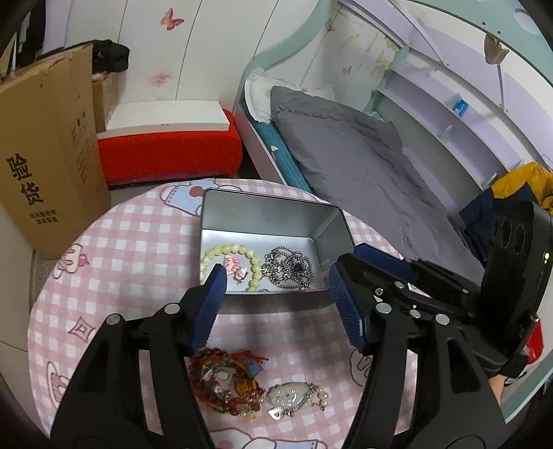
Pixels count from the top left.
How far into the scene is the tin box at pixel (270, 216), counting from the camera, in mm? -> The camera is 223 millimeters from the tin box at pixel (270, 216).
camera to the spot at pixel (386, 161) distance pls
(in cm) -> 108.9 centimeters from the camera.
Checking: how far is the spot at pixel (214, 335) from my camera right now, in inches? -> Roughly 6.4 inches.
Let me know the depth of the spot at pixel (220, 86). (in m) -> Looks like 1.093 meters.
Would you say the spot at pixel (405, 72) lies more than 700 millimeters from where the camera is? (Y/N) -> Y
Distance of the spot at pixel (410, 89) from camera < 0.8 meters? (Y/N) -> N
